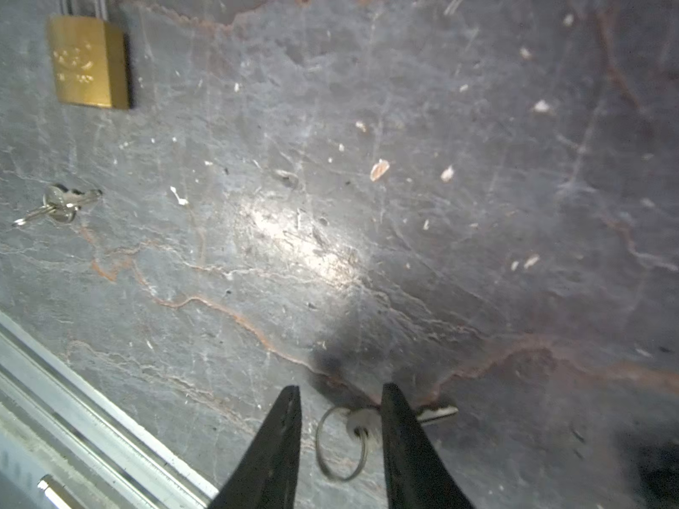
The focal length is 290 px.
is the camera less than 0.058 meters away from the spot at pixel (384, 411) No
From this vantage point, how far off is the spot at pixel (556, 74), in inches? It's about 2.6 inches away.
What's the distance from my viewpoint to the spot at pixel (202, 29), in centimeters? The depth is 8.8 centimeters.
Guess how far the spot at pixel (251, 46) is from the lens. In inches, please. Looks like 3.3 inches.
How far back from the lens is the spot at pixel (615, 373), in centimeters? Close to 7.9 centimeters.
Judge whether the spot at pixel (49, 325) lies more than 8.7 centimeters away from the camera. Yes
